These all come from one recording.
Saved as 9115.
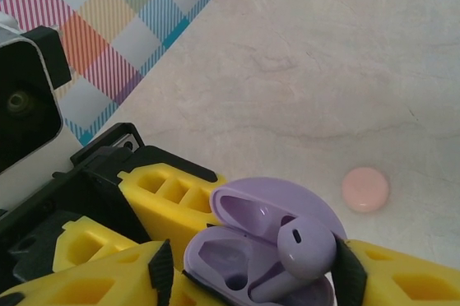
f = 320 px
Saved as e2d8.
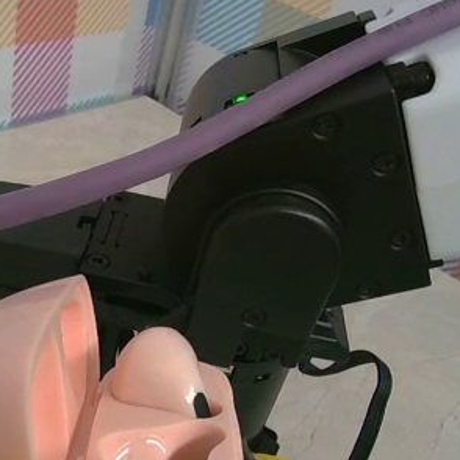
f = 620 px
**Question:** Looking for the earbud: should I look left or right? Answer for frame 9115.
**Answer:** right

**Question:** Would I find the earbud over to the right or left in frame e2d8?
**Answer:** left

